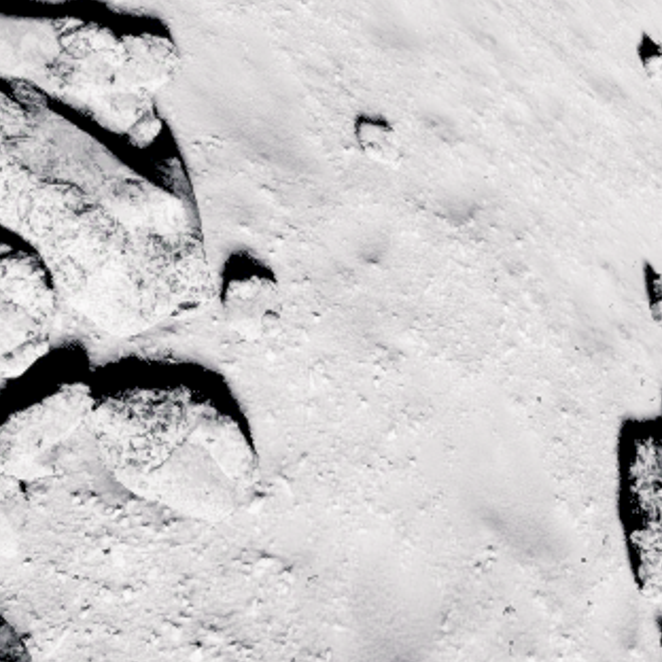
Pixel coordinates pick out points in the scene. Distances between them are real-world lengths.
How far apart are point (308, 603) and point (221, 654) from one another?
672mm

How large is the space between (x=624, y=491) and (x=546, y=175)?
12.3 ft

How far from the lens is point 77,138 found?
4.50m

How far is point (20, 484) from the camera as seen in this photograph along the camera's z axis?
4.15 meters

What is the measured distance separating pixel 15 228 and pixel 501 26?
7.19 m

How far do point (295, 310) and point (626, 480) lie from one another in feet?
13.2

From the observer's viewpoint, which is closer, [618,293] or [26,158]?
[26,158]

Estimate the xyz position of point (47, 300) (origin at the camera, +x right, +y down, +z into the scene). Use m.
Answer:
(-1.77, -0.22, 4.30)

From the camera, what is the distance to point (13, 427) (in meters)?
4.05

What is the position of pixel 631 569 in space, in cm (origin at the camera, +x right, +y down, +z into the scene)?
(289, 222, 684)

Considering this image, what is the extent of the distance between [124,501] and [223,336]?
133 cm

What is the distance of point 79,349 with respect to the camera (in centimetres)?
456

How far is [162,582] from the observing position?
4.44 metres

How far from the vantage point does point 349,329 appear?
584cm

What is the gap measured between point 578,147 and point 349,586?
655 cm

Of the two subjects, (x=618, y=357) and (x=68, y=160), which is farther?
(x=618, y=357)

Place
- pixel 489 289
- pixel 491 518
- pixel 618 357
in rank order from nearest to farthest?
pixel 491 518, pixel 489 289, pixel 618 357

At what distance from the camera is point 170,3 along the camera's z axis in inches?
230

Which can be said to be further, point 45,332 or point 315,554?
point 315,554

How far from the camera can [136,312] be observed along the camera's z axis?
15.0 ft

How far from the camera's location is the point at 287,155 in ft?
19.9

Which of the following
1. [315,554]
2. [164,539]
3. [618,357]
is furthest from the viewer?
[618,357]

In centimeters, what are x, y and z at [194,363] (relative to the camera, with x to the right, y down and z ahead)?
(-97, 20, 497)
